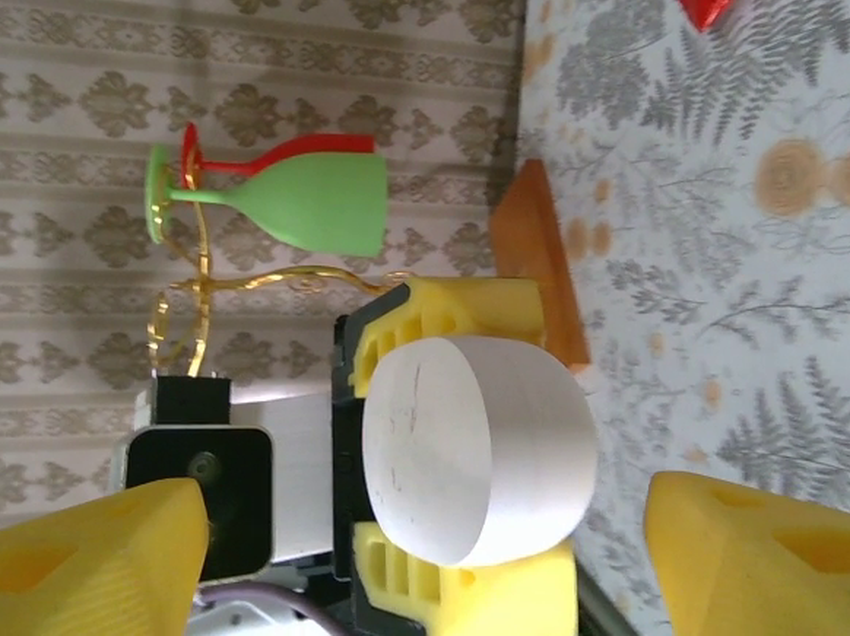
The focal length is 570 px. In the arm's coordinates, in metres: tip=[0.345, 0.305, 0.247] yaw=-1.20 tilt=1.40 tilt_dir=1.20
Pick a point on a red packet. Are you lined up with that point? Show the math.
Red packet: at (709, 0)
Spot straight below the gripper: (450, 501)
Error right in the image ≈ -0.121 m (as if seen from straight overhead; perspective puts the point's pixel right of the landing spot)
Error up in the image ≈ 0.256 m
Image right, in the arm's axes = (cos(yaw), sin(yaw)) = (cos(-1.20), sin(-1.20)) = (0.362, -0.932)
Image up, in the arm's axes = (-sin(yaw), cos(yaw)) = (0.932, 0.362)
Move = error right * image right + error up * image up = -0.121 * (0.362, -0.932) + 0.256 * (0.932, 0.362) = (0.195, 0.205) m
Goal = tip + move = (0.345, 0.305) + (0.195, 0.205) = (0.540, 0.510) m
Distance to move = sqrt(0.195^2 + 0.205^2) = 0.283 m
Lined up (within 0.02 m)? 0.283 >= 0.02, so no
